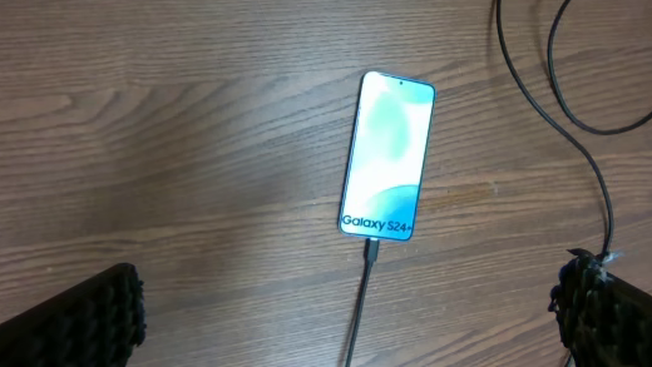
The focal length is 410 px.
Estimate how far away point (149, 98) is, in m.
0.359
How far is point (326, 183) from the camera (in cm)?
39.3
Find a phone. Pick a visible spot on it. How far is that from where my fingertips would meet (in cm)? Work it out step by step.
Where the fingertips would meet: at (333, 286), depth ≈ 9.5 cm
Phone: at (396, 98), depth ≈ 39.8 cm
Ahead = object depth − fingertip depth = 39.8 − 9.5 = 30.3 cm
Right of the fingertips ≈ 5.8 cm
Down from the fingertips ≈ -7.7 cm
Straight-line distance = √(ahead² + right² + down²) = √(30.3² + 5.8² + (-7.7)²) = 31.8 cm
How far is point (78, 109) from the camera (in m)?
0.347
